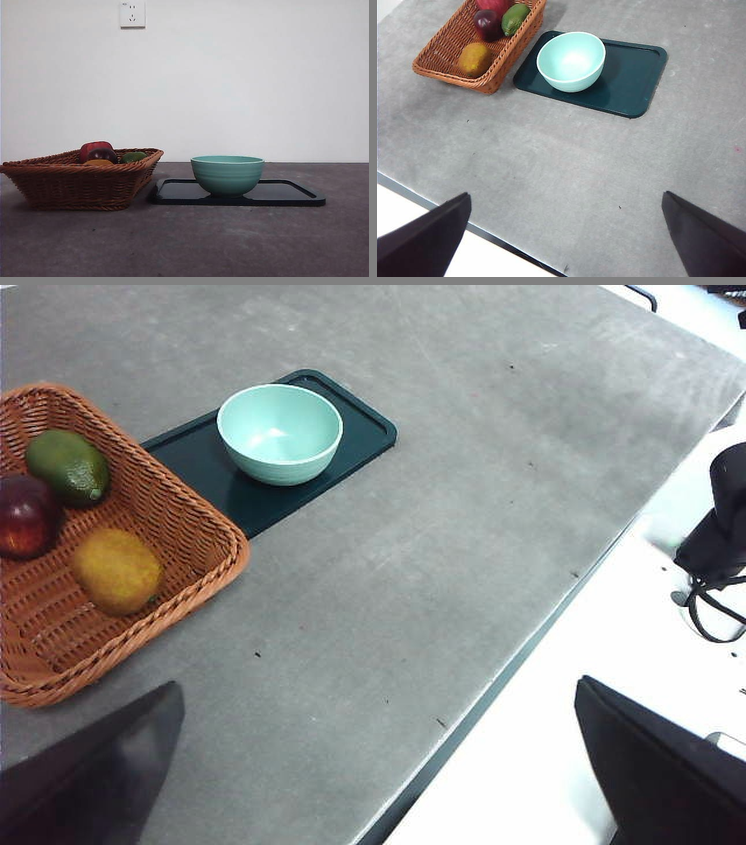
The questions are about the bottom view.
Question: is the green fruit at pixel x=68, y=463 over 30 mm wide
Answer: yes

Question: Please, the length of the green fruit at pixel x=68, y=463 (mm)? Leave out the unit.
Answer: 76

